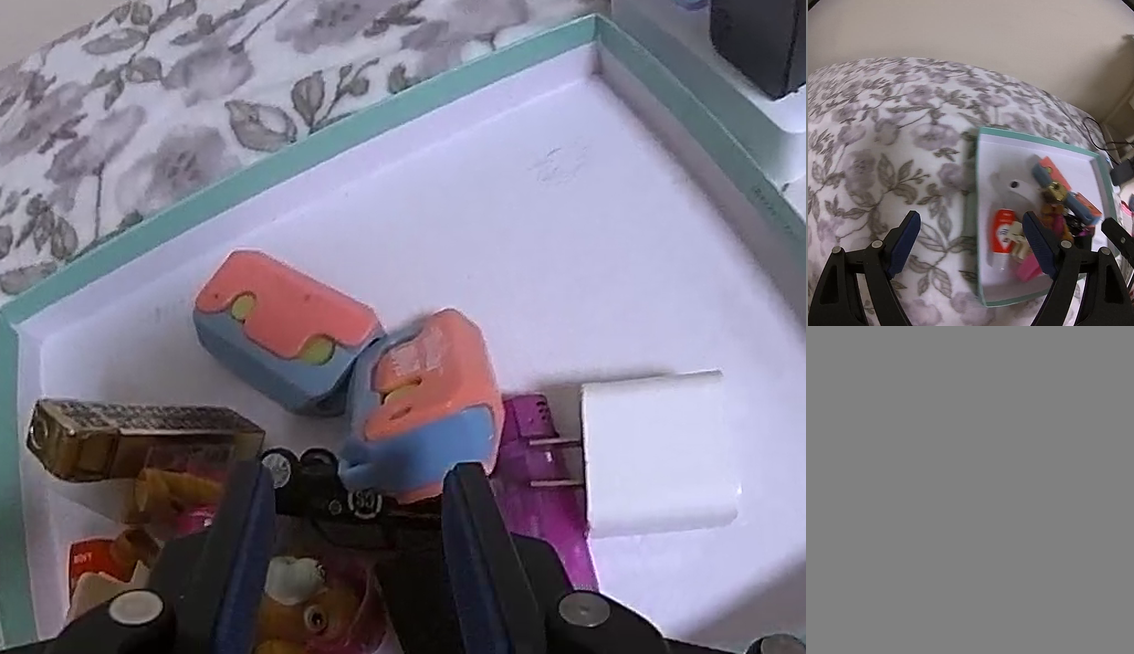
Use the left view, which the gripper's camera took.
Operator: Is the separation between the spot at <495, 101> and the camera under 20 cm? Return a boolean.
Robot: false
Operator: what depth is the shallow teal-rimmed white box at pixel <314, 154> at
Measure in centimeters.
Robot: 25.9 cm
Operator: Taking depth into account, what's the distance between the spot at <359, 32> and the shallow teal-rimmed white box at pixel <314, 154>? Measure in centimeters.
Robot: 10.6 cm
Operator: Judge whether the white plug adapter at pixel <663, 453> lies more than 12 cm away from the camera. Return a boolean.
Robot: true
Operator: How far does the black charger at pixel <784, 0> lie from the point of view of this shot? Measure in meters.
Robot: 0.171 m
